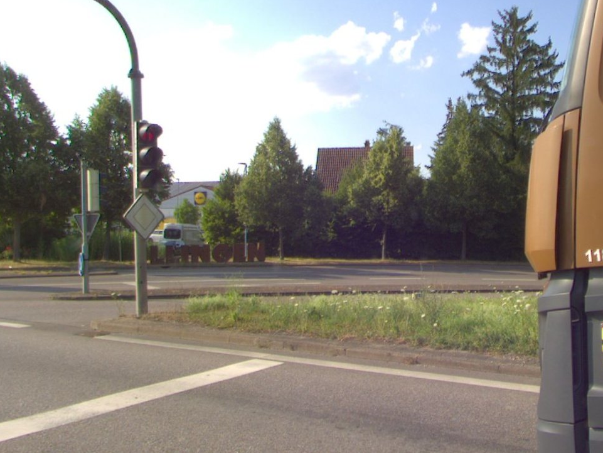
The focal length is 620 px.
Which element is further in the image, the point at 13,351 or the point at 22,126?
the point at 22,126

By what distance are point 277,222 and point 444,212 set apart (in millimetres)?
10623

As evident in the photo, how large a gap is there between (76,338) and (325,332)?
402 centimetres

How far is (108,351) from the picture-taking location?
338 inches

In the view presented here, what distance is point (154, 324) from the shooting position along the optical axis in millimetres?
10305

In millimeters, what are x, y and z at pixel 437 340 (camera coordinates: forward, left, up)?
(7584, -1713, -1371)

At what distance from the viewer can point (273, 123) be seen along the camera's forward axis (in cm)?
3753

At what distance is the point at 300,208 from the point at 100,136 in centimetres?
1165

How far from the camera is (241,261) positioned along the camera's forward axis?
36.0 meters

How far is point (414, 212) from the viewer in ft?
140

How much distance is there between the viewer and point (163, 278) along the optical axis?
83.5 feet

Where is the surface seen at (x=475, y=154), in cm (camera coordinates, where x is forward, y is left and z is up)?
(3822, -1109, 439)

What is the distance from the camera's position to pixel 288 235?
4297 cm

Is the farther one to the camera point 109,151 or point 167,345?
point 109,151

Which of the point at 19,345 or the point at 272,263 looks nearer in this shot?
the point at 19,345

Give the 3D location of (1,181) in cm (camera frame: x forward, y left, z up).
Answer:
(3160, 1447, 210)

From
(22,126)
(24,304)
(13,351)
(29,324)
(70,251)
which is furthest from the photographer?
(70,251)

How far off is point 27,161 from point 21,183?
41.2 inches

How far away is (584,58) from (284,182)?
1337 inches

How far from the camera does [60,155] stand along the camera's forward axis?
109 feet

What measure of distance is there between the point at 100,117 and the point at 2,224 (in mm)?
7852

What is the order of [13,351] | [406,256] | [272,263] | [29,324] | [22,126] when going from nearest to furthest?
[13,351], [29,324], [22,126], [272,263], [406,256]

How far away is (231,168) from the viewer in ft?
149
